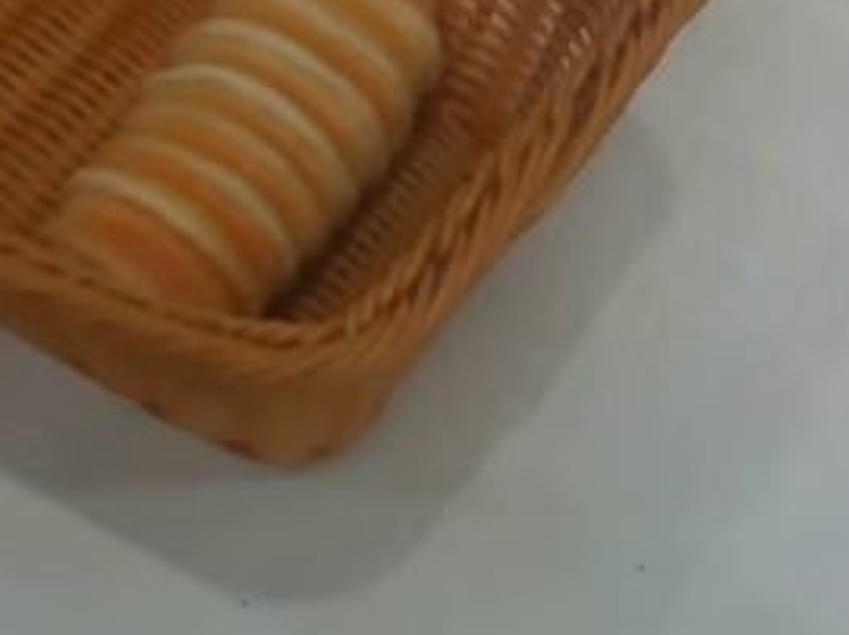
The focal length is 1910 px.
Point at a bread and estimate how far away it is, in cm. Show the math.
Location: (284, 102)
Edges: (172, 54), (358, 199)
Size in pixels = √((358 - 172)² + (199 - 54)²) = 236 px
Real size ≈ 6.1 cm
Distance from the camera = focal length · real size / size in pixels = 1910 · 6.1 / 236 = 49.4 cm
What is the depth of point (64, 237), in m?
0.470
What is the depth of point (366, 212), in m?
0.528
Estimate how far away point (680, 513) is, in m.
0.496
